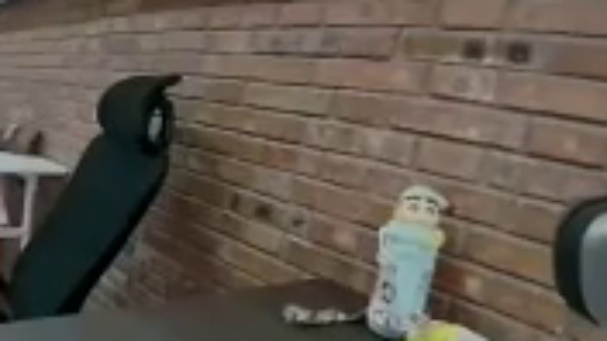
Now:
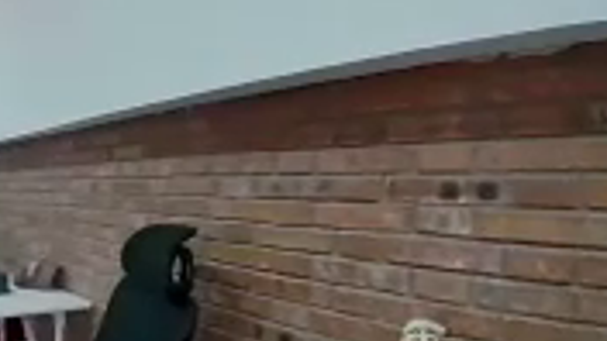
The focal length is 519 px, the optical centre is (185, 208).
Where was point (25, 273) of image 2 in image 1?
[2, 136]
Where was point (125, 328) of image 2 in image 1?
[91, 184]
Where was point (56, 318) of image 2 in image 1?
[28, 182]
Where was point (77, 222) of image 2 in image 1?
[63, 85]
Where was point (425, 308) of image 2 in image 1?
[428, 180]
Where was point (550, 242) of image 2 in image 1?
[584, 117]
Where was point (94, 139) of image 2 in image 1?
out of view
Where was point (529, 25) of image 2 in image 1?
out of view
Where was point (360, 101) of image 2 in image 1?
out of view
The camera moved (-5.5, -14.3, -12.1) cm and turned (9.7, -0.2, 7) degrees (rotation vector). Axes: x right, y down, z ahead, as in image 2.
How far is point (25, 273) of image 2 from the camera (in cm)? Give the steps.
Same point in image 1: (2, 136)
Lens distortion: too large to triangulate
Estimated depth ≈ 220.1 cm
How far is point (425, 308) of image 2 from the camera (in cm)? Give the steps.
Same point in image 1: (428, 180)
Lens distortion: too large to triangulate
Estimated depth ≈ 92.5 cm
